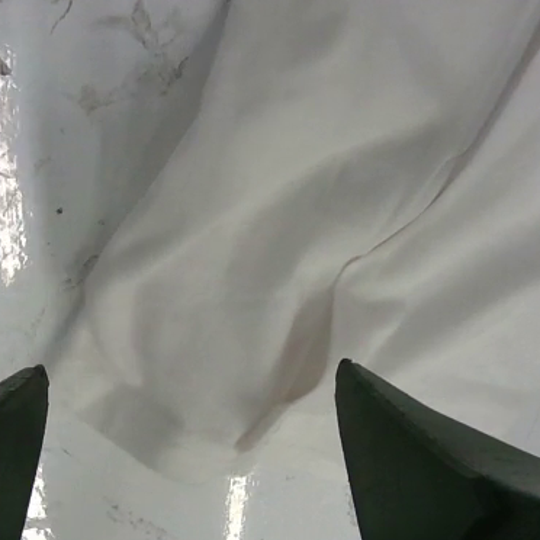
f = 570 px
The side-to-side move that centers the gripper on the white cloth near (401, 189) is 3 in right.
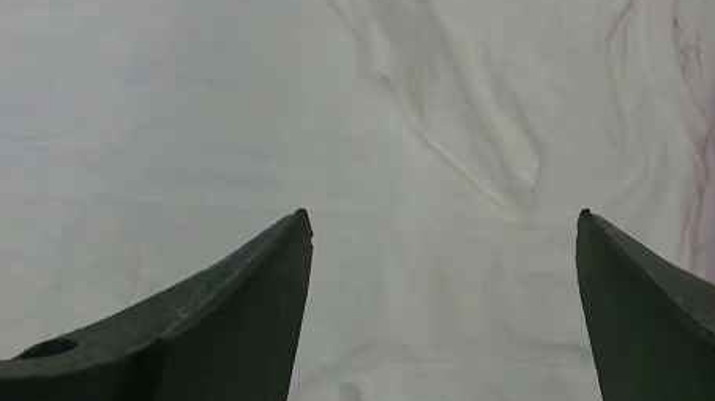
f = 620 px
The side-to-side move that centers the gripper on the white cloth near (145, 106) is 6 in left.
